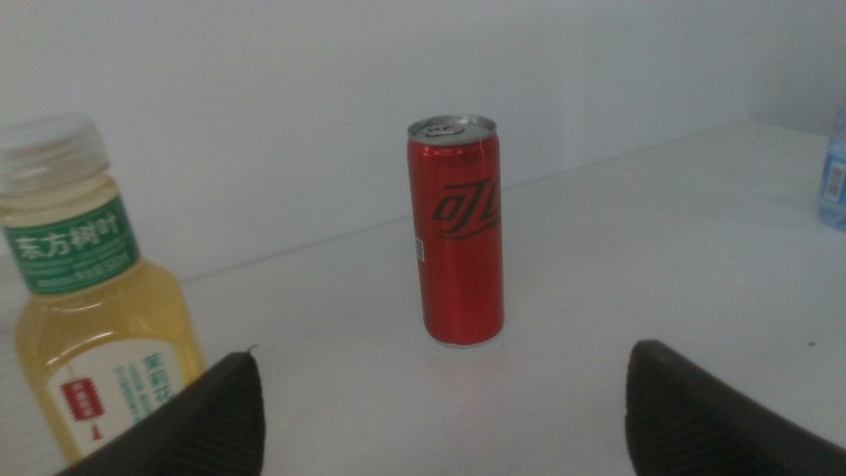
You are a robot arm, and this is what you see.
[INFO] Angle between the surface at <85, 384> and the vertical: 1°
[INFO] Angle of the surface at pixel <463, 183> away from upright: 1°
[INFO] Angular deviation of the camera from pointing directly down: 64°
